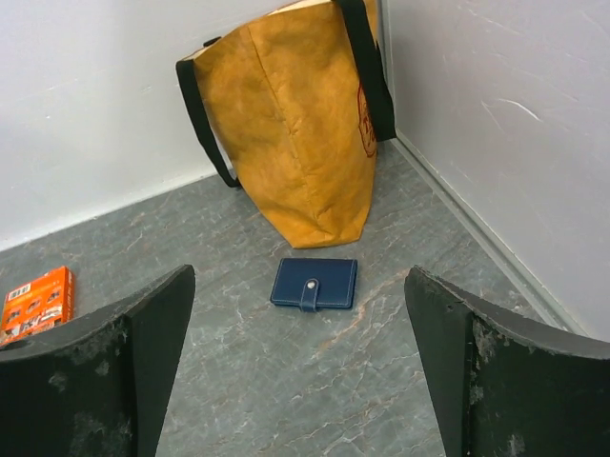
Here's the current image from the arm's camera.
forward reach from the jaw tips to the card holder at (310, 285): 0.17 m.
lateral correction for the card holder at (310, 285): Right.
